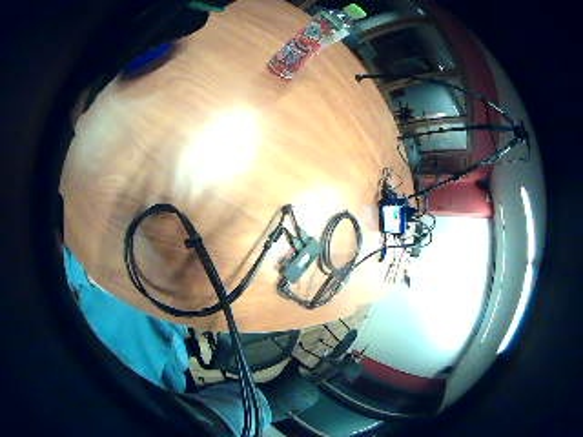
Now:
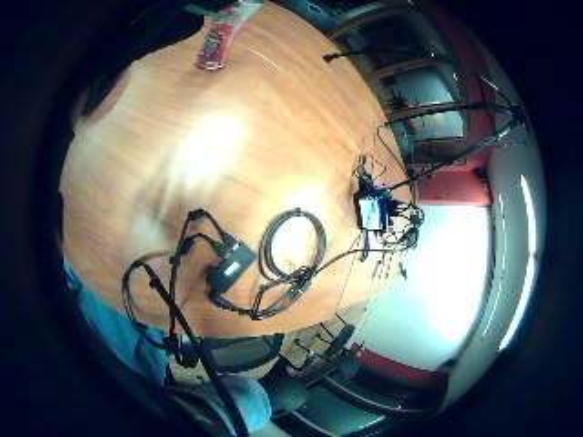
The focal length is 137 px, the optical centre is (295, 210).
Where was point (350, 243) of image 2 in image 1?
[375, 244]
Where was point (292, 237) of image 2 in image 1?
[341, 236]
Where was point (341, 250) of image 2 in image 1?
[369, 250]
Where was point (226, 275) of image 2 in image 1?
[299, 267]
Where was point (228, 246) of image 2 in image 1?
[301, 240]
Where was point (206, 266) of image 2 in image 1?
[281, 259]
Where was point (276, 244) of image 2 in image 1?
[332, 241]
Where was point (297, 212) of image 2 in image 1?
[346, 214]
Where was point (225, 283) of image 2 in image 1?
[296, 274]
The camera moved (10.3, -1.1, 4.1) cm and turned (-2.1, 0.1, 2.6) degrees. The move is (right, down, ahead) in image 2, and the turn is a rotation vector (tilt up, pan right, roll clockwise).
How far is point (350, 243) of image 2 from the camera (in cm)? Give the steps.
In image 1: (375, 244)
Lens distortion: too large to triangulate
Estimated depth ~ 30.3 cm
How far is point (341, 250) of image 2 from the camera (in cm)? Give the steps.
In image 1: (369, 250)
Lens distortion: too large to triangulate
Estimated depth ~ 28.8 cm
